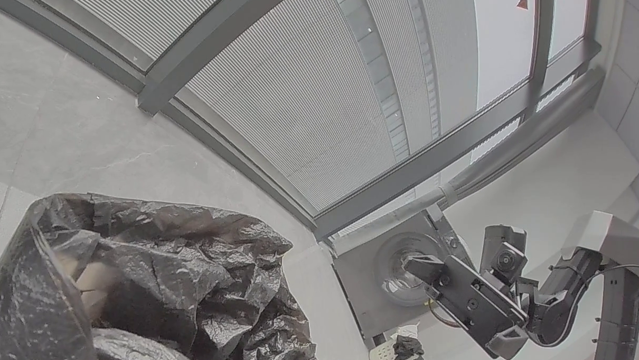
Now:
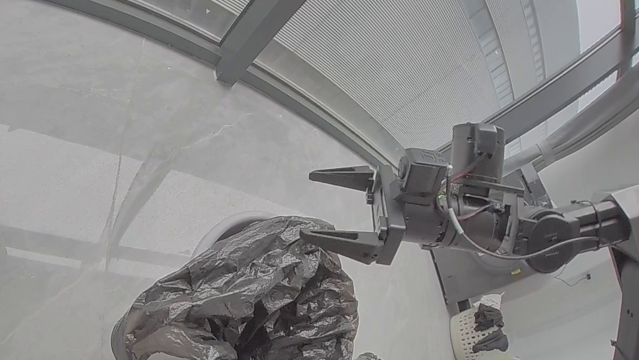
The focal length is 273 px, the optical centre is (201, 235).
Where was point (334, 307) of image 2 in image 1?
[291, 351]
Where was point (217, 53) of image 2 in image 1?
[142, 80]
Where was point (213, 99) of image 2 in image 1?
[132, 124]
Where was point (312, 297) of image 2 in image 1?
[262, 340]
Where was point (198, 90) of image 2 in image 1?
[117, 113]
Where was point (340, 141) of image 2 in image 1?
[258, 186]
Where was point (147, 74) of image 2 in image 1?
[63, 87]
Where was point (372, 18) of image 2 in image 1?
[297, 64]
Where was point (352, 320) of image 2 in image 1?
out of view
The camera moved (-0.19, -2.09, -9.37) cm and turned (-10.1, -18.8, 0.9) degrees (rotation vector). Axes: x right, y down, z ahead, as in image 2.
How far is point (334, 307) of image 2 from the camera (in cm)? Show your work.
Same point in image 1: (291, 351)
Lens distortion: too large to triangulate
Depth ≈ 30.6 cm
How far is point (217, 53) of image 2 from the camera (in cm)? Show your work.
Same point in image 1: (142, 80)
Lens distortion: too large to triangulate
Depth ≈ 84.1 cm
